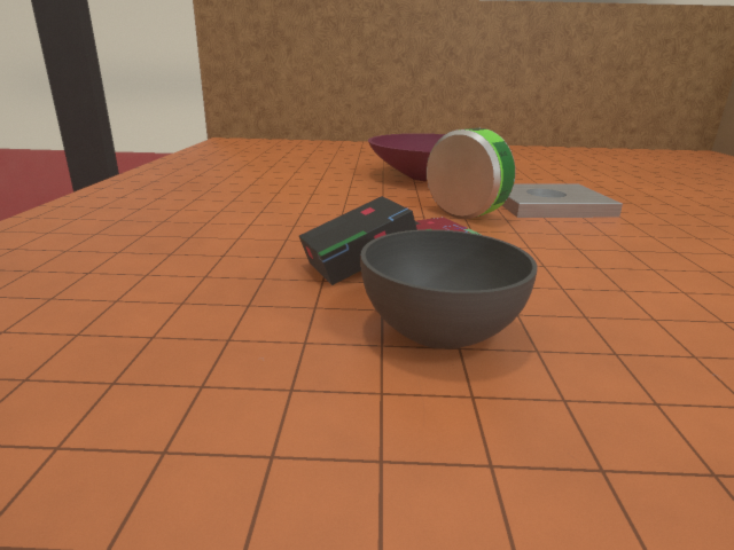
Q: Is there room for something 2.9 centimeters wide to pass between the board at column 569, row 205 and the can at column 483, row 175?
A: no
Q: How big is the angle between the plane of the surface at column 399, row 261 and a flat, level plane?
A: ~72 deg
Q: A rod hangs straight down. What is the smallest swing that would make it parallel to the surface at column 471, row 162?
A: ~0 deg
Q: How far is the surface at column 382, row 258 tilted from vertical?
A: ~10 deg
